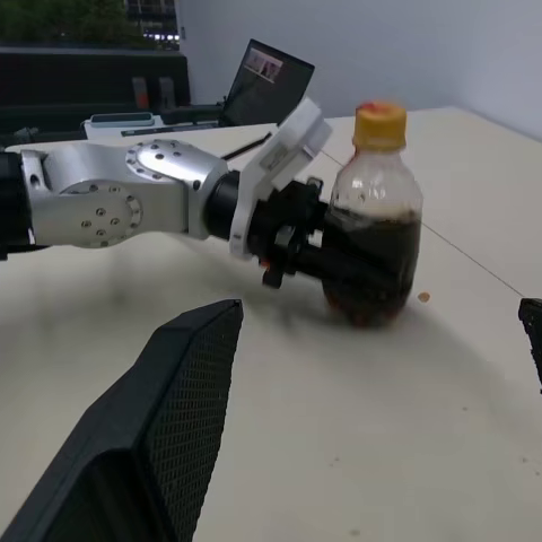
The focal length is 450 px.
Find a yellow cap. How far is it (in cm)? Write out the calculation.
Position in the image: (381, 121)
Edges: (355, 126), (404, 126)
Apparent size = 404 - 355 = 49 px
True size ~ 3.2 cm
Distance from the camera = focal length * true size / apparent size = 450 * 3.2 / 49 = 29.4 cm
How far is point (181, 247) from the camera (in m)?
0.404
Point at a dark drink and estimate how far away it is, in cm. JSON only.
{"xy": [388, 243], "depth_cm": 29.9}
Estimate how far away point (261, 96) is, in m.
1.017
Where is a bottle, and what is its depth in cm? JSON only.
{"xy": [373, 220], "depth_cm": 29.2}
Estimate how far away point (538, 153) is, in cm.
72.2
